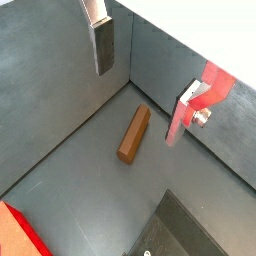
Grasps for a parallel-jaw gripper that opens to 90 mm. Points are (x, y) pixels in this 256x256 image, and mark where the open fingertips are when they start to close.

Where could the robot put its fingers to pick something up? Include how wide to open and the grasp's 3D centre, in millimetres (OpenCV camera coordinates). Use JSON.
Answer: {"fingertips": [[123, 129], [146, 142]], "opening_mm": 53, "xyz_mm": [21, 11, 333]}

